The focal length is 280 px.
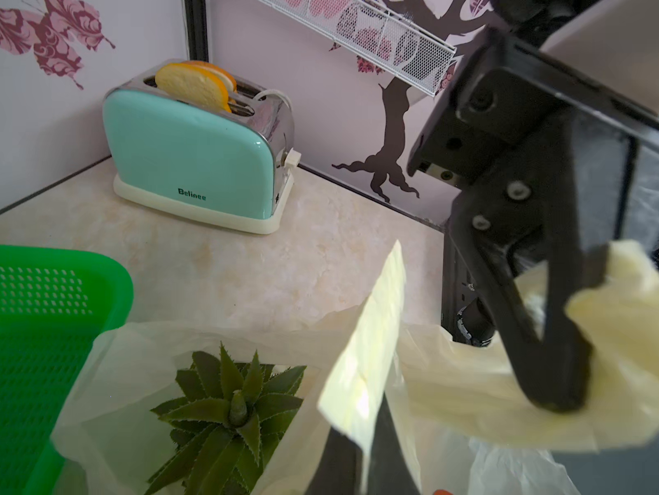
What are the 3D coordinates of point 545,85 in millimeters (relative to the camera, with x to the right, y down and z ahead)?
(66, -46, 76)

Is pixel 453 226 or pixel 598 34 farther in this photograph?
pixel 453 226

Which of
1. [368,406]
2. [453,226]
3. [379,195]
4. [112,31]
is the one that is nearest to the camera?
[368,406]

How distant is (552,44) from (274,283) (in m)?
0.447

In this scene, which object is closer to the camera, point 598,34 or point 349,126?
point 598,34

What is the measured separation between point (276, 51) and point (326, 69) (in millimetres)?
124

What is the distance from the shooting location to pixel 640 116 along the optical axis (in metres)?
0.085

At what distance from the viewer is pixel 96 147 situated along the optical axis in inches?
22.66

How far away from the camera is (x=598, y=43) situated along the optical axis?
0.078 meters

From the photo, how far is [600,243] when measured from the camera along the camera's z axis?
0.066 m

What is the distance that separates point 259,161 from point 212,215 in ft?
0.458

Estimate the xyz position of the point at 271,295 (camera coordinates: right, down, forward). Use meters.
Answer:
(-0.092, 0.073, 0.466)

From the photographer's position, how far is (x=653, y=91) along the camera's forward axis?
81mm

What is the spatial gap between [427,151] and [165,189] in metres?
0.484

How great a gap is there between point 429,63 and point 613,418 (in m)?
0.622

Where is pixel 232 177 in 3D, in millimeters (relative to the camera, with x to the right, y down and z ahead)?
(-151, -105, 454)

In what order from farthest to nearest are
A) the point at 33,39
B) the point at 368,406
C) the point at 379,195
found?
the point at 379,195 → the point at 33,39 → the point at 368,406

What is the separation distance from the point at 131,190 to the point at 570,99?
1.912 feet

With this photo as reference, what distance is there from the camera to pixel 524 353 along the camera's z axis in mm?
78

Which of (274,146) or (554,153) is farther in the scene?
(274,146)

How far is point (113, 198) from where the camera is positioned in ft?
1.695

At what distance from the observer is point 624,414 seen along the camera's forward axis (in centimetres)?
5.5

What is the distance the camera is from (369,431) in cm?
6.5
